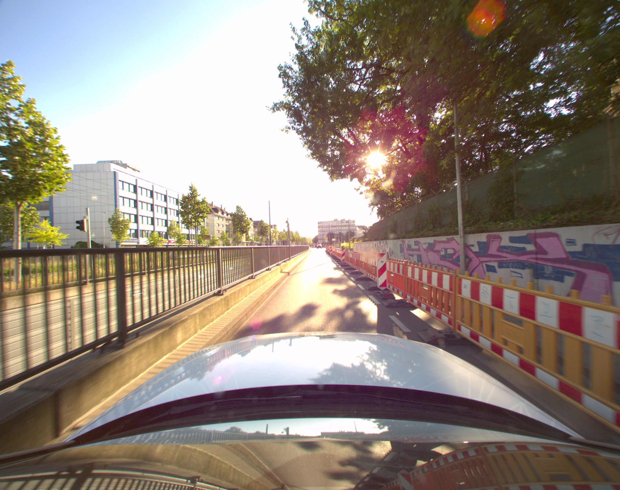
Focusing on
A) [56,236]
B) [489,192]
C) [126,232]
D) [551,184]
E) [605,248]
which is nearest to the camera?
[605,248]

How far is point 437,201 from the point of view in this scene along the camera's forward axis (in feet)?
41.5

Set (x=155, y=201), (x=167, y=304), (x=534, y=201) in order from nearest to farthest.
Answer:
1. (x=167, y=304)
2. (x=534, y=201)
3. (x=155, y=201)

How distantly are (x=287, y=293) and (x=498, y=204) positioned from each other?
26.2 feet

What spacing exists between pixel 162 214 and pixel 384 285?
6922 centimetres

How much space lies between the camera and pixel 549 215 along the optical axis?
17.3 feet

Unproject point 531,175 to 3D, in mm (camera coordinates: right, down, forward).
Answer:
(6574, -2022, 7035)

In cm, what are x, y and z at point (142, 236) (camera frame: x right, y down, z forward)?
(-4027, -168, 5433)

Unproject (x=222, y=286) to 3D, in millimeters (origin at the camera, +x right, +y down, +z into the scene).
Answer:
(-1965, 906, 4940)

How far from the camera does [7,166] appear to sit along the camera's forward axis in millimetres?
6508

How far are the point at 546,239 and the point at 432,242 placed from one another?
4.89 metres

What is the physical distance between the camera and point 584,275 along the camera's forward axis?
166 inches

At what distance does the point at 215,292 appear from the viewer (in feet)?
15.9

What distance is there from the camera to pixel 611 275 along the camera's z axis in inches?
151

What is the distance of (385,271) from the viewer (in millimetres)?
7069

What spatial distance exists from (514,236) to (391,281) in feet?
10.4

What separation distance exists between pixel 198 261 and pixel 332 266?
1272cm

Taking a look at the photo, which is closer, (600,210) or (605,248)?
(605,248)

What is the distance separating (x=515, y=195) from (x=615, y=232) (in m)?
4.46

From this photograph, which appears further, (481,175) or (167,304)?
(481,175)

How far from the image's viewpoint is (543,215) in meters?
5.64

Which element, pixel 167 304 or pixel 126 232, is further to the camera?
pixel 126 232

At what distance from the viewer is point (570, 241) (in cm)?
445
